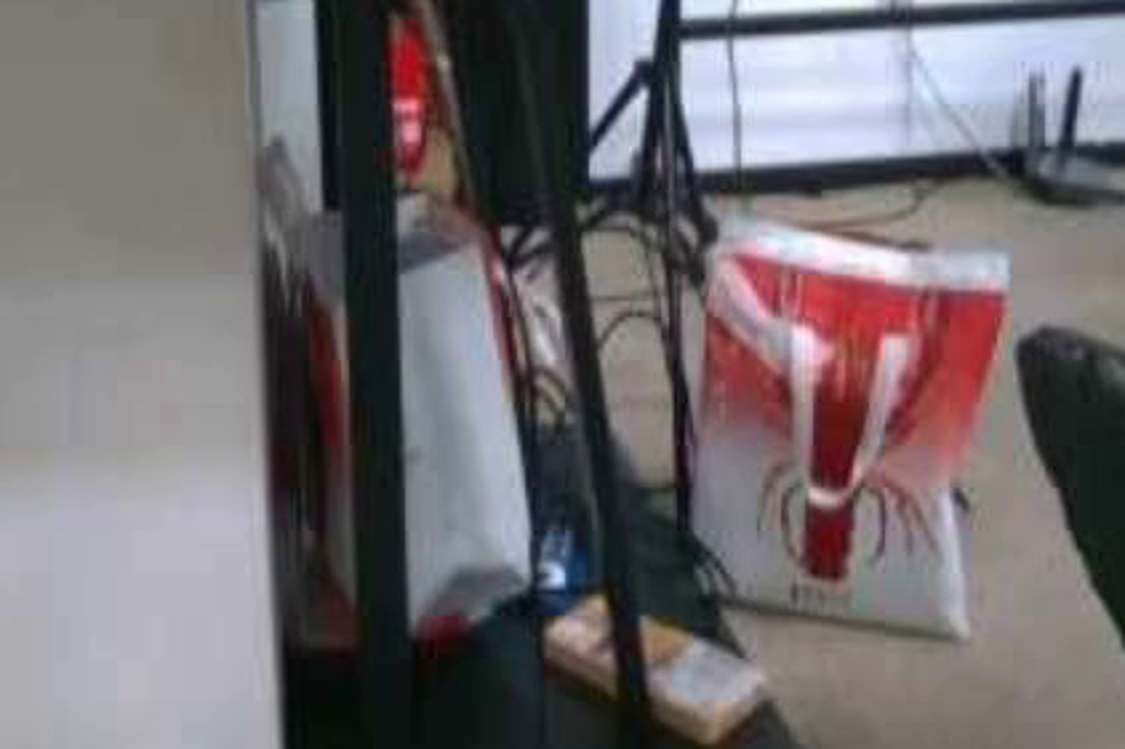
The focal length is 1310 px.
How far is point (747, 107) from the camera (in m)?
3.028
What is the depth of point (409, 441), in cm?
109.0
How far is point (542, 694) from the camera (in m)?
1.151
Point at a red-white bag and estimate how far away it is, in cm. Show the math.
Pixel: (849, 353)
Edge pixels: (699, 413), (966, 444)
Span in pixels = √((966 − 699)² + (444 − 413)²) = 269 px
Physical span ≈ 26.3 cm
Distance from the camera = focal length × physical span ÷ span in pixels = 1310 × 26.3 ÷ 269 = 128.1 cm
